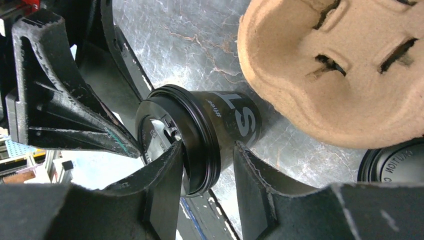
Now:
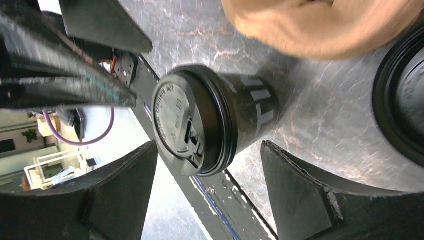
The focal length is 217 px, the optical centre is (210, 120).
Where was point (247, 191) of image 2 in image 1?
[223, 204]
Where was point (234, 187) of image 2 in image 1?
[210, 198]
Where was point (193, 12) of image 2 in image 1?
[194, 17]
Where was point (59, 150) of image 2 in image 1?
hidden
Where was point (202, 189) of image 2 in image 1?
hidden
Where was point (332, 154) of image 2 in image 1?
hidden
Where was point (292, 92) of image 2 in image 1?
[284, 130]
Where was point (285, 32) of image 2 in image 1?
[300, 109]
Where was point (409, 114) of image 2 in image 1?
hidden
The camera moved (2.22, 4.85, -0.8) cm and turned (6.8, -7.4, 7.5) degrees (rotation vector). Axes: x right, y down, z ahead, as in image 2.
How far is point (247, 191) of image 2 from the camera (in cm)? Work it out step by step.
Same point in image 1: (223, 204)
Lens distortion: small
With the camera's turn undone = (223, 204) rotated by (-6.8, 7.4, -7.5) degrees = (267, 233)
Disparity in y = 233 - 191 = 42 px
Pixels from centre = 233 - 120 = 113 px
Depth = (focal length × move down - pixels from centre × move ahead) / disparity = (217 × 4.85 - 113 × (-0.8)) / 42 = (1052.45 - (-90.4)) / 42 = 1142.85 / 42 = 27.2 cm
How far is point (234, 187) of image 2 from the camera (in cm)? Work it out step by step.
Same point in image 1: (210, 198)
Lens distortion: small
With the camera's turn undone = (210, 198) rotated by (-6.8, 7.4, -7.5) degrees = (252, 227)
Disparity in y = 227 - 187 = 40 px
Pixels from centre = 227 - 120 = 107 px
Depth = (focal length × move down - pixels from centre × move ahead) / disparity = (217 × 4.85 - 107 × (-0.8)) / 40 = (1052.45 - (-85.6)) / 40 = 1138.05 / 40 = 28.5 cm
